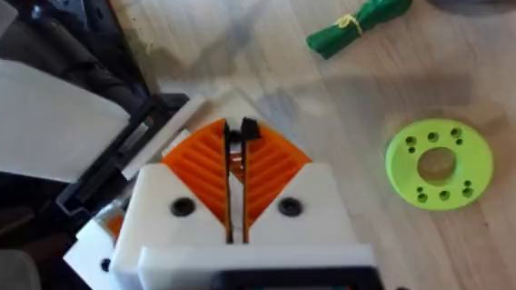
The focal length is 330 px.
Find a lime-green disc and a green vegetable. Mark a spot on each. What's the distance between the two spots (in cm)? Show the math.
Lime-green disc: pixel (439, 163), depth ≈ 33.9 cm
Green vegetable: pixel (362, 15), depth ≈ 32.7 cm
Gap in the image plane ≈ 16.9 cm
Depth gap = 33.9 − 32.7 = 1.2 cm
Distance = √(gap in the image plane² + depth gap²) = √(16.9² + 1.2²) = 16.9 cm
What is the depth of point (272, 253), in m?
0.103
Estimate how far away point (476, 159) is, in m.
0.315
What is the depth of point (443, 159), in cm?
33.7
